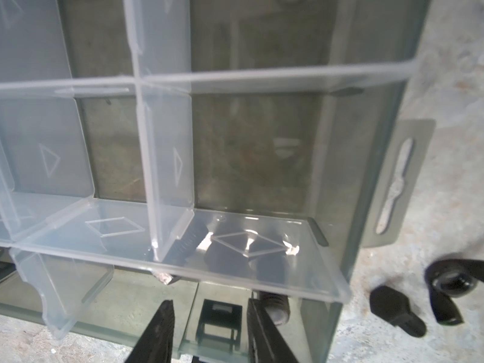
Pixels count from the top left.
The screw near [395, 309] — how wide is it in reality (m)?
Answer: 0.019 m
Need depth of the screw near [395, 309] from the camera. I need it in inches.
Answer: 4.9 in
